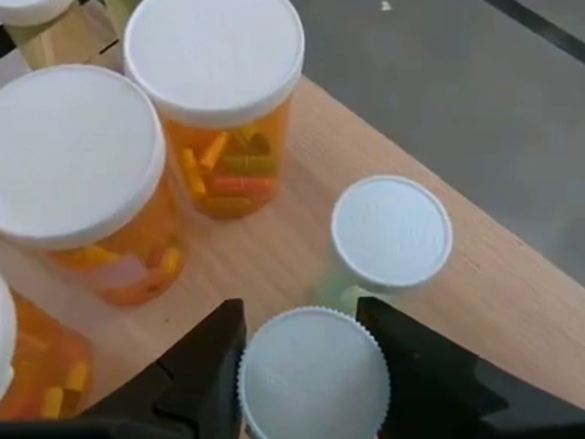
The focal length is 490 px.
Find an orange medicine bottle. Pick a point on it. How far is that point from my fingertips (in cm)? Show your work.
Where the fingertips would meet: at (309, 316), depth ≈ 10.9 cm
Orange medicine bottle: at (62, 180), depth ≈ 10.5 cm
Ahead = object depth - fingertip depth = 10.5 - 10.9 = -0.4 cm
Right of the fingertips ≈ -5.3 cm
Down from the fingertips ≈ -3.0 cm
Straight-line distance = sqrt(ahead^2 + right^2 + down^2) = sqrt((-0.4)^2 + (-5.3)^2 + (-3.0)^2) = 6.1 cm
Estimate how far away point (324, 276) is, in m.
0.162
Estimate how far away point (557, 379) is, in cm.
15.3
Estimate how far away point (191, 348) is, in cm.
7.8
